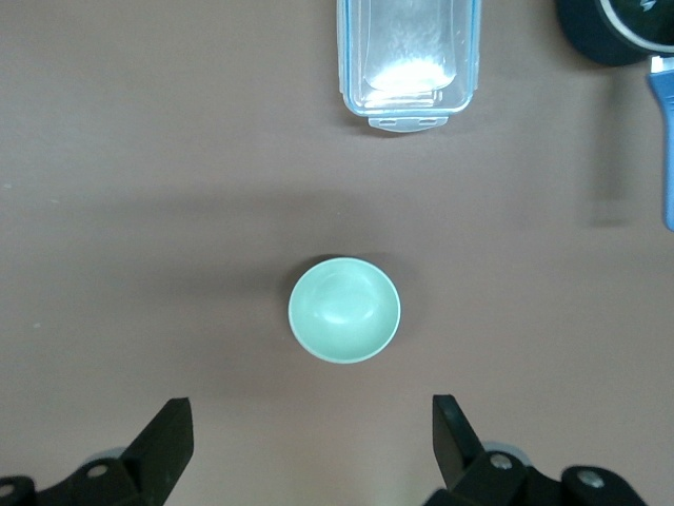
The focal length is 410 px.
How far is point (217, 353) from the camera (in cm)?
55.8
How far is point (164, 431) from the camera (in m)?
0.13
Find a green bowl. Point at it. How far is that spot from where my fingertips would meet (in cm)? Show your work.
Where the fingertips would meet: pixel (312, 403), depth ≈ 16.4 cm
Green bowl: pixel (344, 303), depth ≈ 52.5 cm
Ahead = object depth - fingertip depth = 52.5 - 16.4 = 36.1 cm
Right of the fingertips ≈ 1.7 cm
Down from the fingertips ≈ 0.2 cm
Total distance = √(ahead² + right² + down²) = √(36.1² + 1.7² + 0.2²) = 36.1 cm
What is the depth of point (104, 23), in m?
0.46
